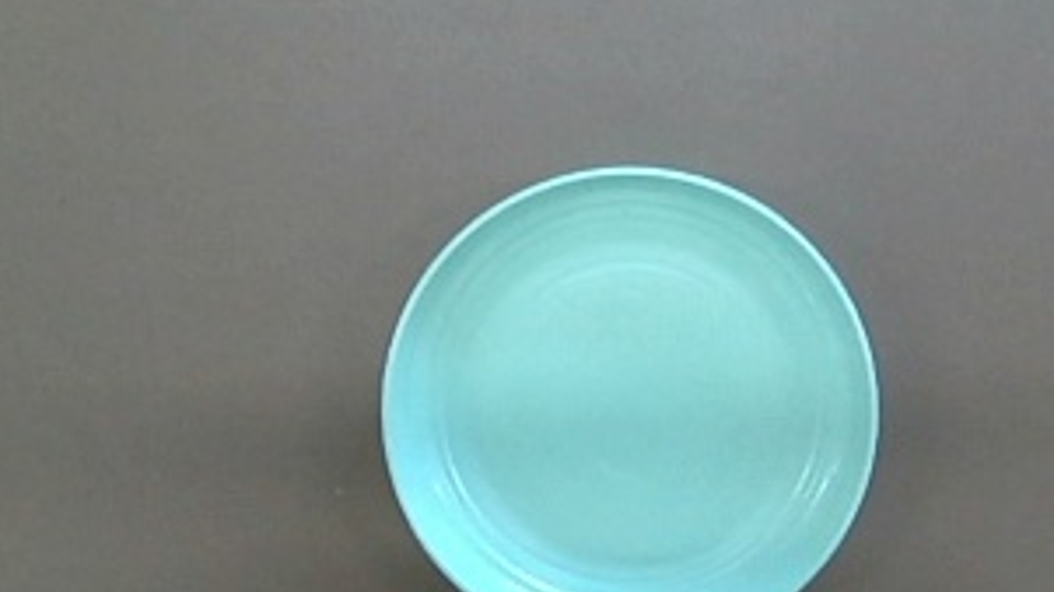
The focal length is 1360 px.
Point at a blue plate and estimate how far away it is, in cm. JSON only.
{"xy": [628, 383], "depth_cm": 56.2}
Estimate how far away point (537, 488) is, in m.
0.566
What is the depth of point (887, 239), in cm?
55.8
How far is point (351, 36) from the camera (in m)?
0.551
